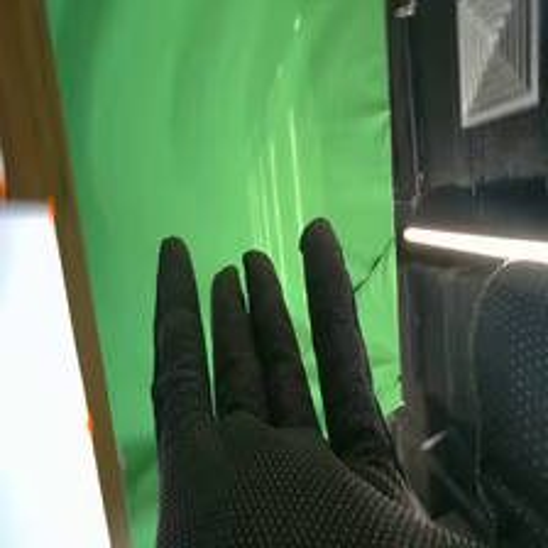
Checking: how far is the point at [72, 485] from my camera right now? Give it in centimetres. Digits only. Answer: 29.5
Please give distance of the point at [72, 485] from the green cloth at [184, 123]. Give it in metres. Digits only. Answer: 1.073
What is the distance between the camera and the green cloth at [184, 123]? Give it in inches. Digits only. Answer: 48.2
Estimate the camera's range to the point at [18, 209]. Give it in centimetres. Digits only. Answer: 27.0
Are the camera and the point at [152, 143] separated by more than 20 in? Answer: yes
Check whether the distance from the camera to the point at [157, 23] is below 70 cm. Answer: no
